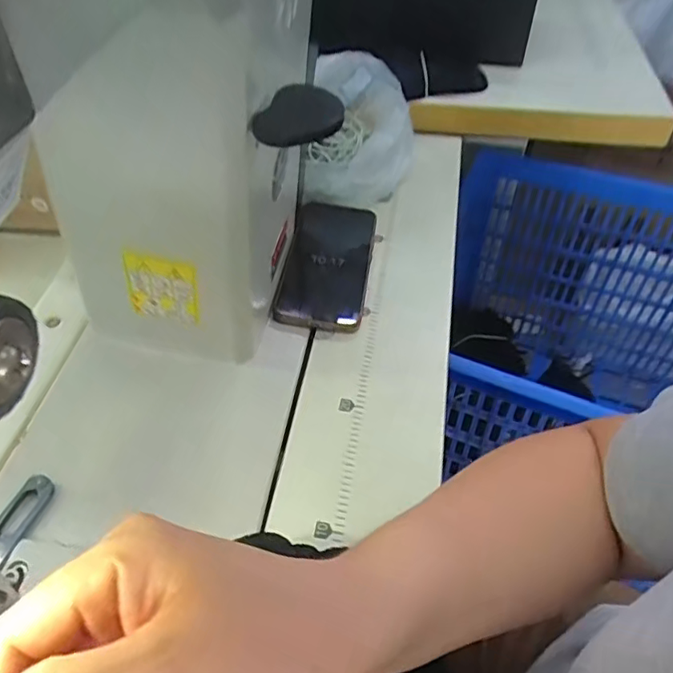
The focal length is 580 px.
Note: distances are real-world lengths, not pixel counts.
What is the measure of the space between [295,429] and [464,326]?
0.672 m

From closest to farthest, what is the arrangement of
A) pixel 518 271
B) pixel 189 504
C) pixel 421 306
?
pixel 189 504, pixel 421 306, pixel 518 271

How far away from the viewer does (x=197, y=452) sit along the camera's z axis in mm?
413

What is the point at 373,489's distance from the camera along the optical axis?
1.317ft

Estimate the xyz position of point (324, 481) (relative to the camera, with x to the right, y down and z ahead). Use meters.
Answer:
(-0.008, 0.102, 0.405)

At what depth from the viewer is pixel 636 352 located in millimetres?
1081

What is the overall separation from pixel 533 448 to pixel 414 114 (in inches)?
20.71

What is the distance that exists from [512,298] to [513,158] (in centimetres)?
33.2

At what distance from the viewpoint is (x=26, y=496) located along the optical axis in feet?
1.187

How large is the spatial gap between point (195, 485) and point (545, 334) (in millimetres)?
932

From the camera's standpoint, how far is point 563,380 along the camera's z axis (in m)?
1.059

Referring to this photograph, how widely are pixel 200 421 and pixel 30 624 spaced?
26.0 cm

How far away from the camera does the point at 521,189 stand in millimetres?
939

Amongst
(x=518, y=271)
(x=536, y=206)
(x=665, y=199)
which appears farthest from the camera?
(x=518, y=271)

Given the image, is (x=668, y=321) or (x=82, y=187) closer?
(x=82, y=187)

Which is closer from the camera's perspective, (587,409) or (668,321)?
(587,409)

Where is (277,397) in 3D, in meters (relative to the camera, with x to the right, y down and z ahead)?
(-0.045, 0.047, 0.442)

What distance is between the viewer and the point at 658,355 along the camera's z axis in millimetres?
1061

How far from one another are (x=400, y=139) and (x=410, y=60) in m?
0.334

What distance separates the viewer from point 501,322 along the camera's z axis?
3.792 feet

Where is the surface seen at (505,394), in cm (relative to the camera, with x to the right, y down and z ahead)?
(19.1, 6.6, 65.1)

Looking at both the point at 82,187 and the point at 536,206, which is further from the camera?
the point at 536,206

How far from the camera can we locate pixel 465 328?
1.049 meters
